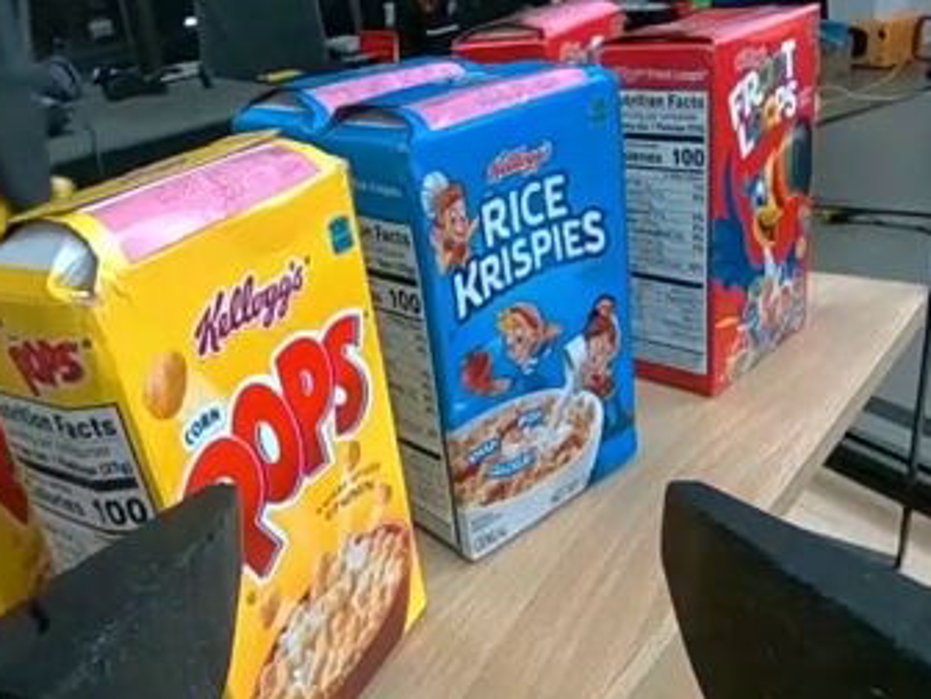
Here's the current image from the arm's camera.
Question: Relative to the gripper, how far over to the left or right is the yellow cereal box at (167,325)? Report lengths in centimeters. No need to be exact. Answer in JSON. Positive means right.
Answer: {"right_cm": -5}

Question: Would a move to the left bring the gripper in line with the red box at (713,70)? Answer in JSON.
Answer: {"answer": false}

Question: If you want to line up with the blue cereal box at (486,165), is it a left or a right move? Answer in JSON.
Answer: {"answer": "right"}

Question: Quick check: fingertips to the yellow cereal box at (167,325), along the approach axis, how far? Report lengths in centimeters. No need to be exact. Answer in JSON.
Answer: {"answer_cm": 6}

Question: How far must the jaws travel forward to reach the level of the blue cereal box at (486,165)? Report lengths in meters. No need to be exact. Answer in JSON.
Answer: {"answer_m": 0.15}

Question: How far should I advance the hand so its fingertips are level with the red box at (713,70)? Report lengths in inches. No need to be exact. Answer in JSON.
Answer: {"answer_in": 9}

